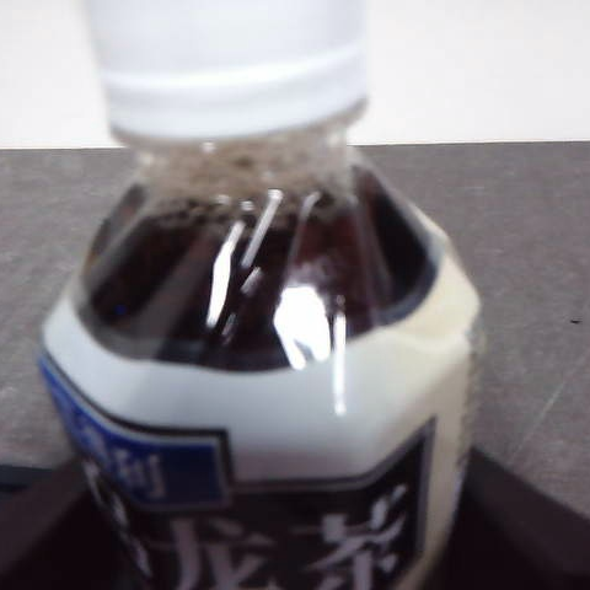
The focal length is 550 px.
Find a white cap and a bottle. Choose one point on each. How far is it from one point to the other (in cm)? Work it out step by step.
White cap: pixel (192, 68), depth ≈ 5.6 cm
Bottle: pixel (258, 361), depth ≈ 4.6 cm
Difference across the image ≈ 3.0 cm
Depth difference = 5.6 - 4.6 = 1.0 cm
Distance = sqrt(difference across the image^2 + depth difference^2) = sqrt(3.0^2 + 1.0^2) = 3.2 cm
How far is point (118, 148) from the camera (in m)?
0.609
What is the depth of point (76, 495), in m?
0.084
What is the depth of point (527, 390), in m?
0.276
